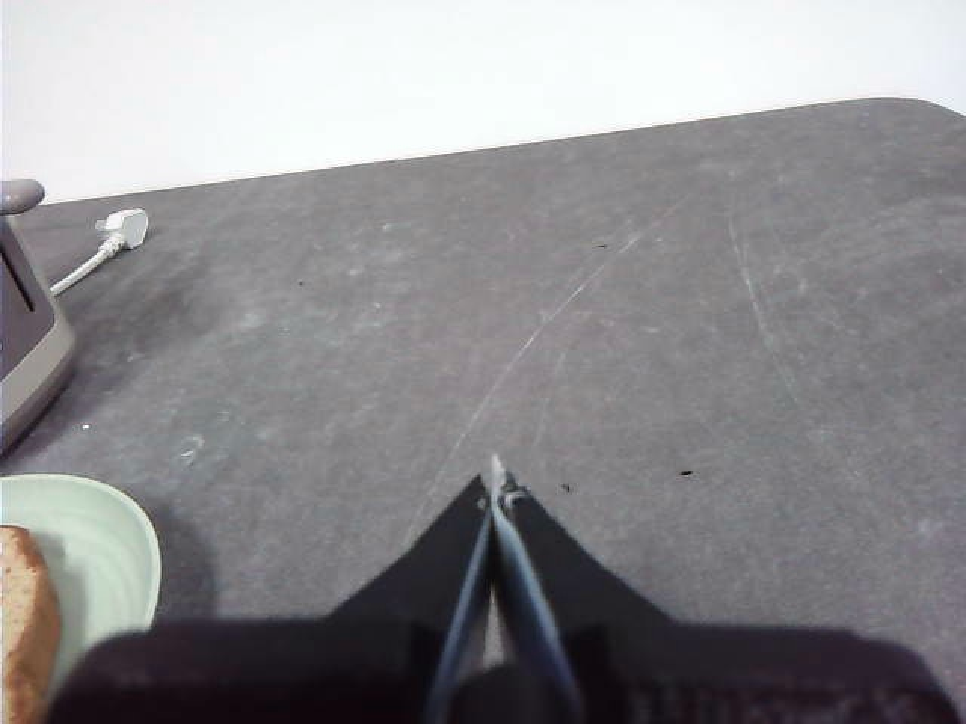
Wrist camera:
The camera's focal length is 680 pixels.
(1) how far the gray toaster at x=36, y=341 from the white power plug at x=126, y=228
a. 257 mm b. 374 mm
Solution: a
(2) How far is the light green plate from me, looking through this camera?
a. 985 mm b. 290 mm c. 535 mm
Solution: b
